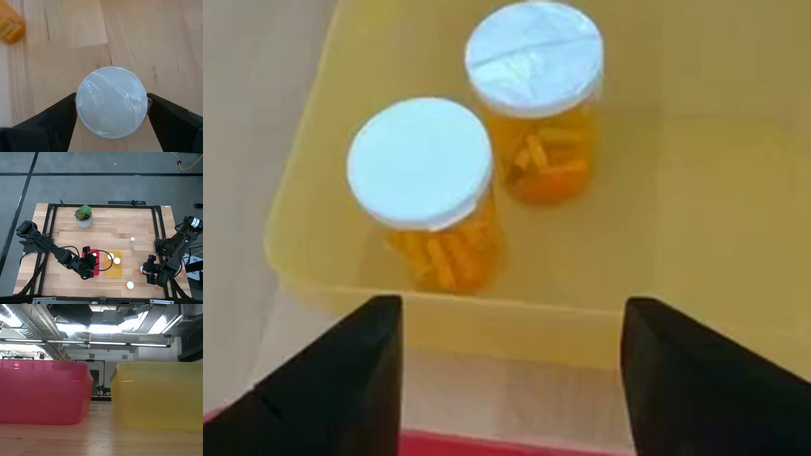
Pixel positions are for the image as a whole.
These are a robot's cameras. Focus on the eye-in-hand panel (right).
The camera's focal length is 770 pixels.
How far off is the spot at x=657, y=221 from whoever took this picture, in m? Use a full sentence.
In this image, the depth of the spot at x=657, y=221 is roughly 0.297 metres.
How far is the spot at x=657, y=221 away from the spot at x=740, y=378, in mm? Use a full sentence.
Between the spot at x=657, y=221 and the spot at x=740, y=378, the distance is 220 millimetres.
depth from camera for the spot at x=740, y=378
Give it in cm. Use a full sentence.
The spot at x=740, y=378 sits 8.0 centimetres from the camera.
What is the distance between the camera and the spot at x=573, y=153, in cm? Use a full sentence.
Along the camera's viewing axis, the spot at x=573, y=153 is 27.7 centimetres out.
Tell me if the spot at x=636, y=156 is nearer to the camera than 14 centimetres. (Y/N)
N.
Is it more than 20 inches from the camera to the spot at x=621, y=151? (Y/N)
N.
